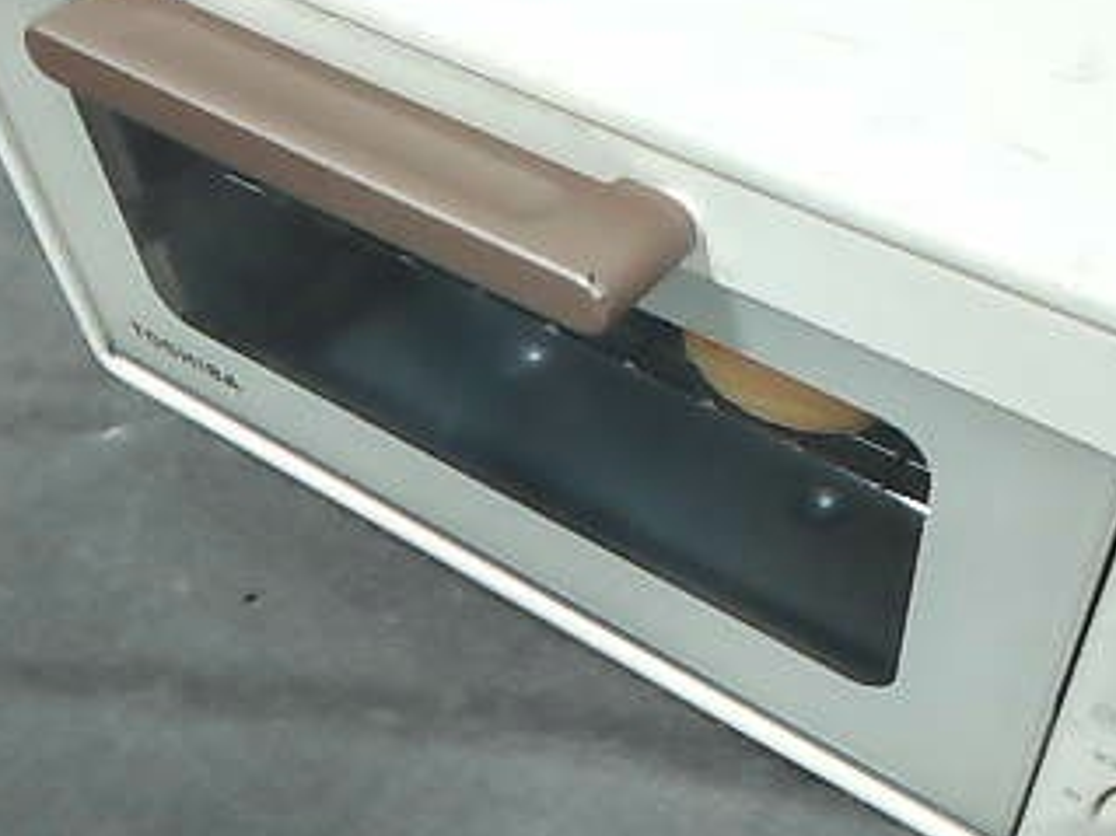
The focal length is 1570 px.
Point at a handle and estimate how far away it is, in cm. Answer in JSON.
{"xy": [568, 243], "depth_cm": 25.6}
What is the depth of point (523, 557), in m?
0.408
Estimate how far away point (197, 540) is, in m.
0.475
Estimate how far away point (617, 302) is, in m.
0.253
